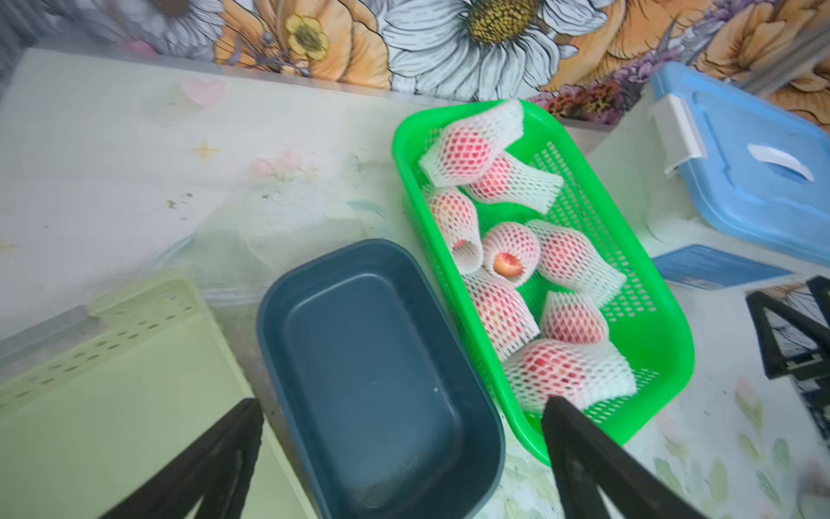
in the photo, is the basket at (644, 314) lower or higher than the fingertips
Higher.

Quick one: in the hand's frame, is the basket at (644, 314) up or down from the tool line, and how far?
137 millimetres down.

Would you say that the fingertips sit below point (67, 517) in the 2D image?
No.

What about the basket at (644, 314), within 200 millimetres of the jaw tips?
No.

